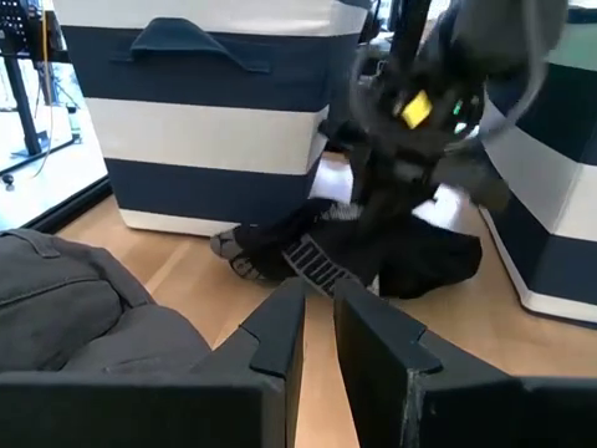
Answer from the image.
### What's the range from the camera to point (378, 112)?
a: 11.5 inches b: 7.5 inches
a

### What's the range from the camera to point (333, 370)?
a: 8.4 inches b: 12.9 inches
b

### What's the range from the camera to point (411, 30)?
a: 19.8 inches b: 11.3 inches
b

### What's the range from the camera to point (433, 49)?
a: 20.1 inches b: 33.9 inches c: 12.0 inches
c

### What's the range from the camera to point (534, 232)?
a: 9.8 inches b: 6.2 inches c: 15.7 inches d: 25.0 inches
c

### What's the range from the camera to point (475, 284)?
a: 26.7 inches b: 17.4 inches
b

### Point (509, 298) — depth?
a: 6.9 inches b: 4.4 inches c: 16.8 inches d: 10.8 inches
c

